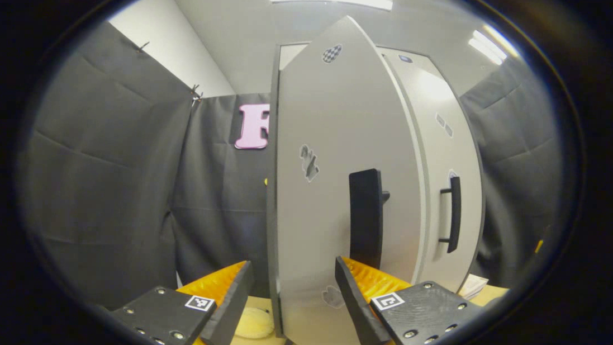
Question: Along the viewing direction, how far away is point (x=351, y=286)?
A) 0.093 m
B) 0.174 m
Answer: A)

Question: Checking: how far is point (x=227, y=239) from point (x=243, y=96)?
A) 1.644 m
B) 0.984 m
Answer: B)

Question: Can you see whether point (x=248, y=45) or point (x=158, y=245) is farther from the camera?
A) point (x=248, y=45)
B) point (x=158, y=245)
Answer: A)

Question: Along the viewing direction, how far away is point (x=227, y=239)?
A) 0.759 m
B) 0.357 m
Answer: A)

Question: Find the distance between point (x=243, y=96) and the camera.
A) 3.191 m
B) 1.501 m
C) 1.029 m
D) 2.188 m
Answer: C)

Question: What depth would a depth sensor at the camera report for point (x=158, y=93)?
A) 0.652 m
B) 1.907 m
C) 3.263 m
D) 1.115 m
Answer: A)

